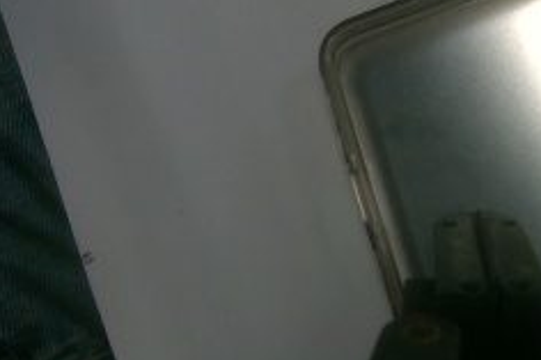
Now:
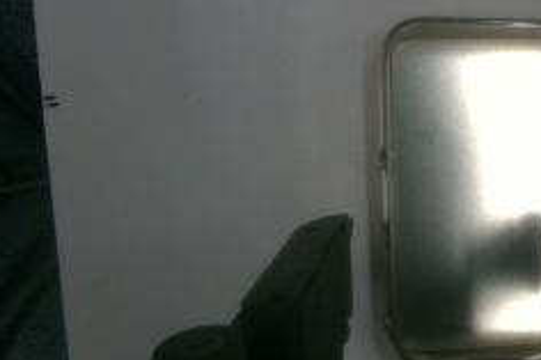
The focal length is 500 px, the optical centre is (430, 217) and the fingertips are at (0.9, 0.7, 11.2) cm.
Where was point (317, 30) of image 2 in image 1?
[264, 84]
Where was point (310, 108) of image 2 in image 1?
[282, 156]
